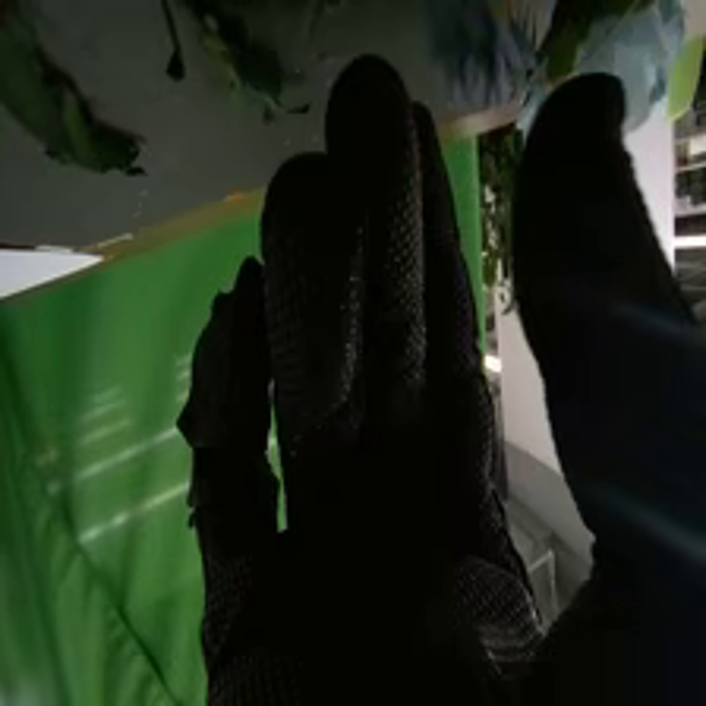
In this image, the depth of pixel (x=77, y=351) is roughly 1140 mm.
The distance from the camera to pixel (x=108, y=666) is 1207 mm.
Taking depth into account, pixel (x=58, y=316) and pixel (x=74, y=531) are 396 mm apart.
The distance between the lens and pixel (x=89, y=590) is 1178 mm.
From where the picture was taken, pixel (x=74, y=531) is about 1157 mm away.
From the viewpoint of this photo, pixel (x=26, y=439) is 1103 mm away.
